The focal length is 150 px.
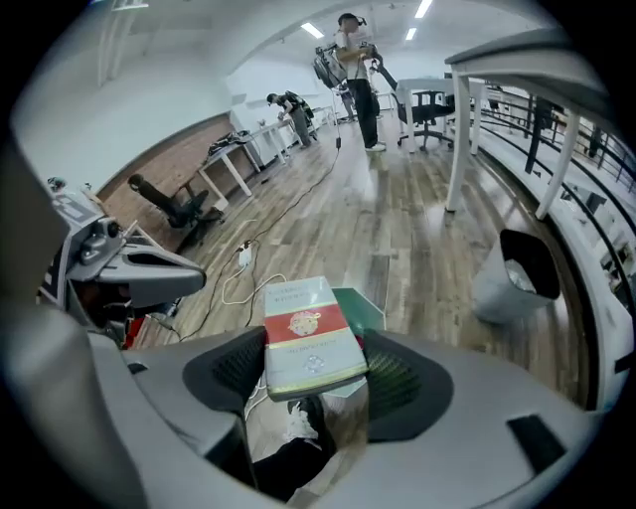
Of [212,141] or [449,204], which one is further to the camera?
[212,141]

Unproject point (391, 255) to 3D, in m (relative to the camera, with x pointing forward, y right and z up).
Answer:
(0.640, 0.340, -0.012)

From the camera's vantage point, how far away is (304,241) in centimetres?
91.1

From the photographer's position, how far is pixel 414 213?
29.10 inches

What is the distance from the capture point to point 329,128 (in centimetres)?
366.7

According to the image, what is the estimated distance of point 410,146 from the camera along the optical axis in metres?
1.175

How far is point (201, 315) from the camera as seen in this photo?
2.688 ft

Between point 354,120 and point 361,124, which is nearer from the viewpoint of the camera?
point 361,124

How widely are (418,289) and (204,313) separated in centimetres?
120.1

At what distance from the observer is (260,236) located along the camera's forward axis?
1.127m

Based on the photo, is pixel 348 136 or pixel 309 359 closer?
pixel 309 359

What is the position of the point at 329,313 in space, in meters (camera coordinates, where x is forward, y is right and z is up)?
(0.094, 0.009, -0.039)

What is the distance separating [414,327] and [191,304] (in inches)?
55.03

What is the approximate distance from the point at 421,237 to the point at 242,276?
1036 mm

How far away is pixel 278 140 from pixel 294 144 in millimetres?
989

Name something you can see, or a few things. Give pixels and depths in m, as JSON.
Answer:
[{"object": "white carton", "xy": [308, 338], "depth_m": 0.082}]

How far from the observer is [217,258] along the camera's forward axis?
3.867ft

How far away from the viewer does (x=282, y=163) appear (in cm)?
244.1
